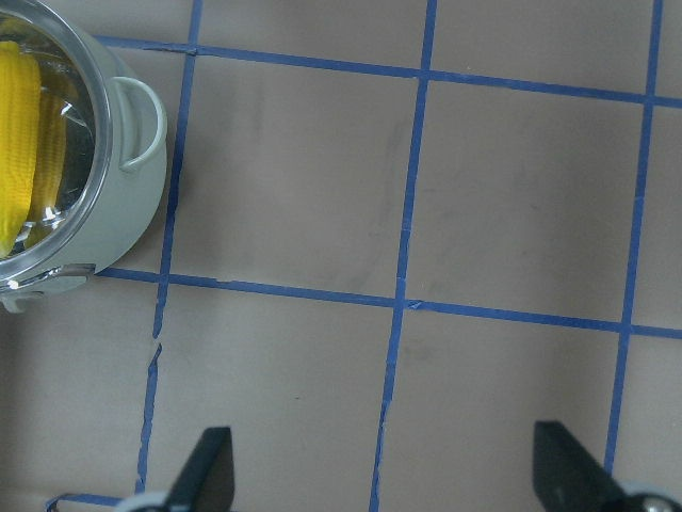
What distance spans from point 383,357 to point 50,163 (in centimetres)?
37.1

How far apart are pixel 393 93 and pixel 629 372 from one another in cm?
37.7

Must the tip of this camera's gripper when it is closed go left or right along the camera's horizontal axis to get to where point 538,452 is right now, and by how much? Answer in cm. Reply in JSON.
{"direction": "right", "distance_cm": 4.4}

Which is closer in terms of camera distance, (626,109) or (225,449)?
(225,449)

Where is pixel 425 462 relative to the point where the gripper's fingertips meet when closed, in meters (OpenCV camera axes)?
(0.074, 0.153, 0.350)

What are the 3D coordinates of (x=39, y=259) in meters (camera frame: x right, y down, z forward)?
(-0.230, 0.001, 0.376)

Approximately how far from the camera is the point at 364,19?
1.666ft

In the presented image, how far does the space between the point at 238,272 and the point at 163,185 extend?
11.2 centimetres

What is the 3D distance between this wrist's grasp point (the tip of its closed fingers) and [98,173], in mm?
317

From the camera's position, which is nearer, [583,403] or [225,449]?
[225,449]

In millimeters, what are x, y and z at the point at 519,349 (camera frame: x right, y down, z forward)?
(182, 94, 510)

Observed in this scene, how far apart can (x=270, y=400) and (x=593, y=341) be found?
0.339 metres

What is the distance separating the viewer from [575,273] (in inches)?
20.07

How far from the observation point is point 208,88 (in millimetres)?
508

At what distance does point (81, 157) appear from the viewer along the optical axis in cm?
47.1

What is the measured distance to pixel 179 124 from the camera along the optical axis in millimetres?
508

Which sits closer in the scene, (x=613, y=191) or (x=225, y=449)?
(x=225, y=449)

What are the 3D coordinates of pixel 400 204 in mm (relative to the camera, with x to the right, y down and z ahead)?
(59, -55, 509)

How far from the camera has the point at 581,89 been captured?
20.02 inches

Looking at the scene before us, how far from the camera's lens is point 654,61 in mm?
508

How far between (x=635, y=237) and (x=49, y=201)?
0.579 m

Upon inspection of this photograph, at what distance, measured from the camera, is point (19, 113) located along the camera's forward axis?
16.68 inches

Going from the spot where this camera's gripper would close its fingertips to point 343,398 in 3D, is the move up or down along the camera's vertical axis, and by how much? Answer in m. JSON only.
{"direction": "down", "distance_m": 0.087}

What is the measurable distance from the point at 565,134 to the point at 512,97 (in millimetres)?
67

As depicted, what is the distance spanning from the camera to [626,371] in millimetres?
510
